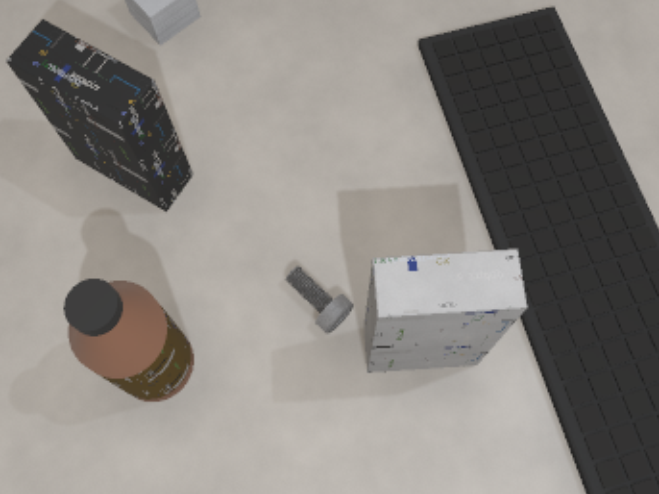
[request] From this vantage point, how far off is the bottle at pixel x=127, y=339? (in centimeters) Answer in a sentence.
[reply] As far as I can tell, the bottle at pixel x=127, y=339 is 50 centimeters from the camera.
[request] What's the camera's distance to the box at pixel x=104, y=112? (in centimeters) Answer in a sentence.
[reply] The depth at the box at pixel x=104, y=112 is 53 centimeters.
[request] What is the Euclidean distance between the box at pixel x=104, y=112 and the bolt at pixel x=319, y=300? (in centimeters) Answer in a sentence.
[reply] Taking depth into account, the box at pixel x=104, y=112 and the bolt at pixel x=319, y=300 are 22 centimeters apart.
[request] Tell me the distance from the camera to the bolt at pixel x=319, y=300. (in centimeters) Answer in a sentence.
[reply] The bolt at pixel x=319, y=300 sits 64 centimeters from the camera.
